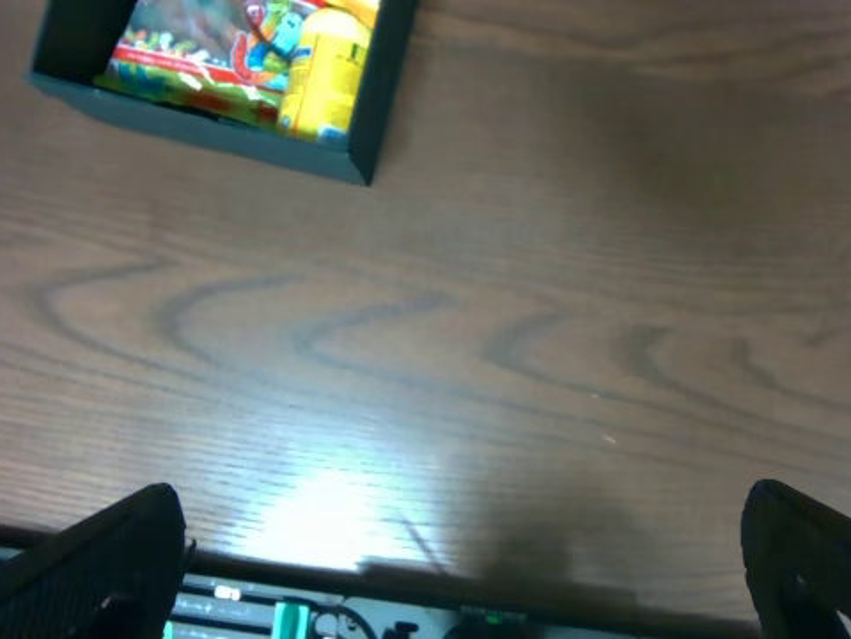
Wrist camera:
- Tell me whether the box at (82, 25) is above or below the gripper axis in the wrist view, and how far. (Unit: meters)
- That's 0.090 m up, gripper frame.
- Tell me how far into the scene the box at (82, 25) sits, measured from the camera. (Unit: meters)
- Somewhere near 0.376 m.
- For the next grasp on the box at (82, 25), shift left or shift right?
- Left, judging by the image.
